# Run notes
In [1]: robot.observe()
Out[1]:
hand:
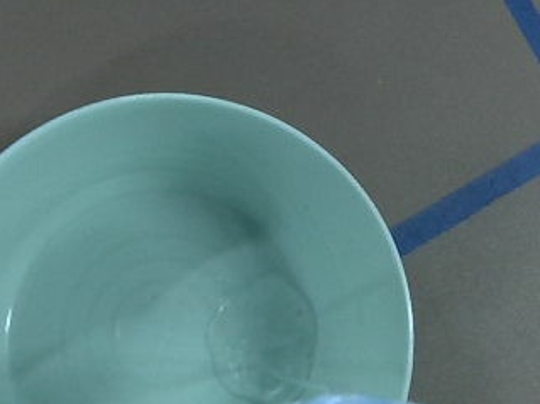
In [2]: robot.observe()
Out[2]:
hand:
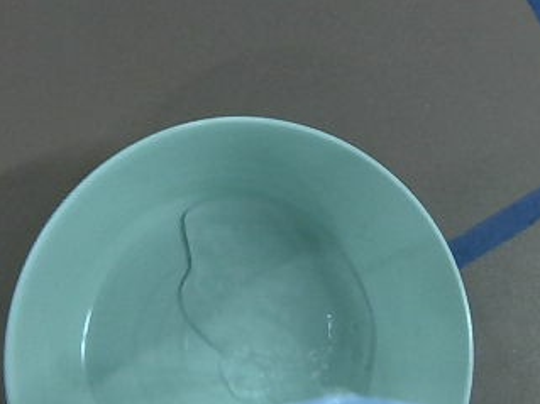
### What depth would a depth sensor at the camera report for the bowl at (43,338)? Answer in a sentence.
The z-distance from the camera to the bowl at (43,338) is 20.5 cm.

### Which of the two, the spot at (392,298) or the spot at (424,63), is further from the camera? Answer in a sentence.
Of the spot at (392,298) and the spot at (424,63), the one farther from the camera is the spot at (424,63).

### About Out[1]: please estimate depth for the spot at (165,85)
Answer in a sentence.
The depth of the spot at (165,85) is 24.2 cm.

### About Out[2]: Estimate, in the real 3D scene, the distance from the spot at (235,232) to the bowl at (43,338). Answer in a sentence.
The distance of the spot at (235,232) from the bowl at (43,338) is about 6.8 cm.

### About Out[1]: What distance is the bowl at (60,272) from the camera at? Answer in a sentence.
The estimated depth of the bowl at (60,272) from the camera is 22.4 cm.

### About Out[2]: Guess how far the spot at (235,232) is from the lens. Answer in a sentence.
The distance from the camera to the spot at (235,232) is 24.5 cm.

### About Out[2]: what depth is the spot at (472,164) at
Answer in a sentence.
In camera coordinates, the spot at (472,164) has a depth of 27.0 cm.

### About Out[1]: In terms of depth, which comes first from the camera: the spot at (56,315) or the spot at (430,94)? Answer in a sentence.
Comparing the spot at (56,315) with the spot at (430,94), the nearer to the camera is the spot at (56,315).

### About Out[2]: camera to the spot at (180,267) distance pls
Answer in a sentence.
The spot at (180,267) sits 24.1 cm from the camera.

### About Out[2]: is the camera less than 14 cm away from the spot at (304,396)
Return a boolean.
False

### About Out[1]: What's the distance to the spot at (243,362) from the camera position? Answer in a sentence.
Measured from the camera, the spot at (243,362) is 23.3 cm away.

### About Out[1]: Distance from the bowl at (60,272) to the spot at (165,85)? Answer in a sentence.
A straight line from the spot at (165,85) to the bowl at (60,272) would be 6.5 cm long.

